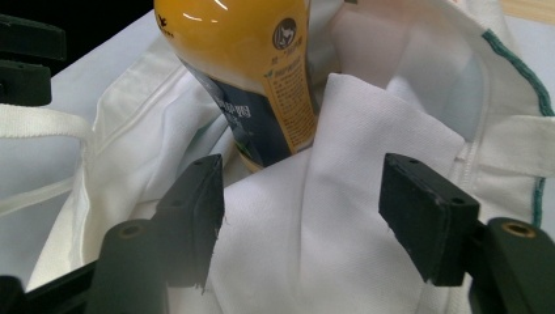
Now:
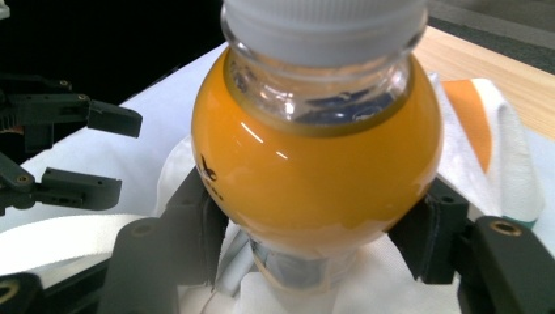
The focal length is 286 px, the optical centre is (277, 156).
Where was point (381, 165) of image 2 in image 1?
out of view
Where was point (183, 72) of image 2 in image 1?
[133, 26]
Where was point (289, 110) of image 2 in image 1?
out of view
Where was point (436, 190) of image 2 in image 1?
on the gripper
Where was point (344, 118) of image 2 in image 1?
out of view
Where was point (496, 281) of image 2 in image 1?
on the gripper
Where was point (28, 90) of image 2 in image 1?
out of view
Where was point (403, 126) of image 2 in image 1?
out of view
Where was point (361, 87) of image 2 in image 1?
out of view
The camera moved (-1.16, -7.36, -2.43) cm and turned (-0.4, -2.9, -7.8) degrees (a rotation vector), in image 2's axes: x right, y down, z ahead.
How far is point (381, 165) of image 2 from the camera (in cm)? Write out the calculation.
Same point in image 1: out of view, so can't triangulate
Depth ≈ 5.8 cm
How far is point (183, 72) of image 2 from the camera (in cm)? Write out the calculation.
Same point in image 1: (133, 26)
Lens distortion: small
Without the rotation = (133, 26) rotated by (0.4, 2.9, 7.8) degrees = (169, 9)
Disparity in y = 9 - 72 = -63 px
Pixels from centre = 9 - 156 = -147 px
Depth = (focal length · move down - pixels from centre · move ahead) / disparity = (286 · (-7.36) - (-147) · (-2.43)) / (-63) = (-2104.96 - 357.21) / (-63) = -2462.17 / (-63) = 39.1 cm
